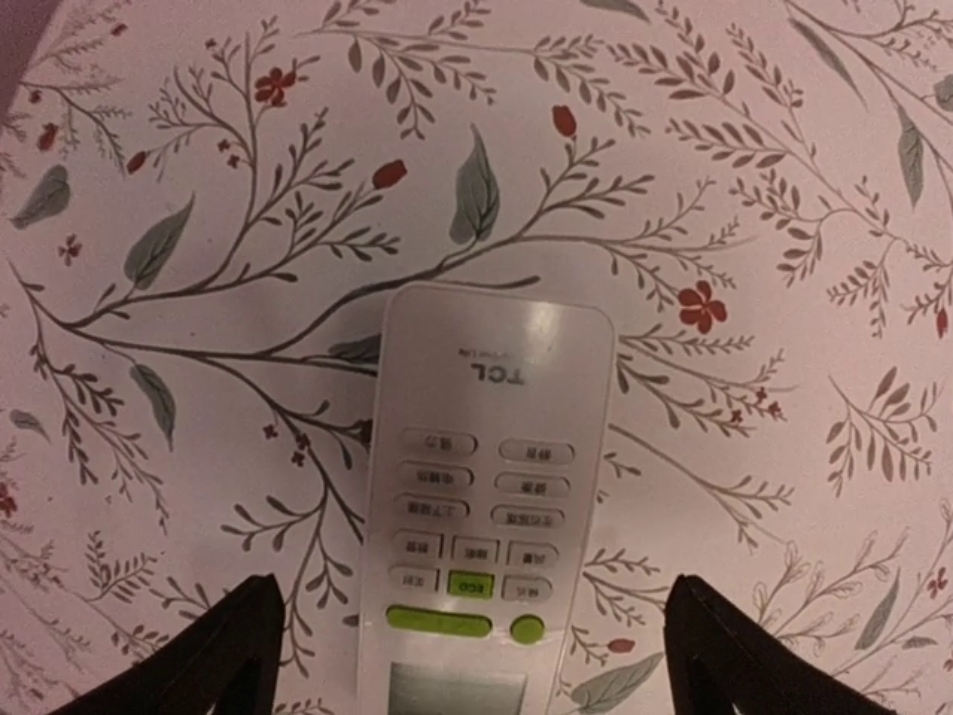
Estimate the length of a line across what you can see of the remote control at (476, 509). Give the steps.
True span: about 5.3 cm
Opposite edges: (370, 497), (590, 522)
Span in pixels = sqrt((590 - 370)^2 + (522 - 497)^2) = 221 px
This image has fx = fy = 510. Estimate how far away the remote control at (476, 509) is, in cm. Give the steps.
Depth = focal length * true span / span in pixels = 510 * 5.3 / 221 = 12.2 cm
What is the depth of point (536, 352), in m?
0.116
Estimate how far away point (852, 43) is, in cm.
12.9
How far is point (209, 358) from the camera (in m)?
0.131
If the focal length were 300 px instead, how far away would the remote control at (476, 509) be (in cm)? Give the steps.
Depth = focal length * true span / span in pixels = 300 * 5.3 / 221 = 7.2 cm
